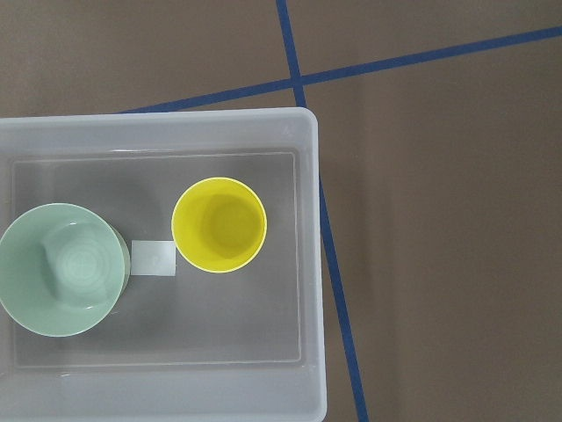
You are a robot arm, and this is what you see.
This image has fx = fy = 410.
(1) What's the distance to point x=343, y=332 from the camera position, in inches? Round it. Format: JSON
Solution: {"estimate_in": 16}
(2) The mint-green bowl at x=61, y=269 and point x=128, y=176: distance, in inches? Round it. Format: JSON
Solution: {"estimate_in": 4}
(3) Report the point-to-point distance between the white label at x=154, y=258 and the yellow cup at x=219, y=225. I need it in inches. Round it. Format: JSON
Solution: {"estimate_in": 3}
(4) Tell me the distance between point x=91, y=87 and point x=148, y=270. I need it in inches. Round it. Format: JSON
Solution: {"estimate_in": 8}
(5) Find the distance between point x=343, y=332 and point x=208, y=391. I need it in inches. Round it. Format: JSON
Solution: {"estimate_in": 5}
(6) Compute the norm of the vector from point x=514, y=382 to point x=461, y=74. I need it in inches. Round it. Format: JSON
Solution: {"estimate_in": 12}
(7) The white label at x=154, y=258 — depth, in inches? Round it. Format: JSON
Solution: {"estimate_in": 16}
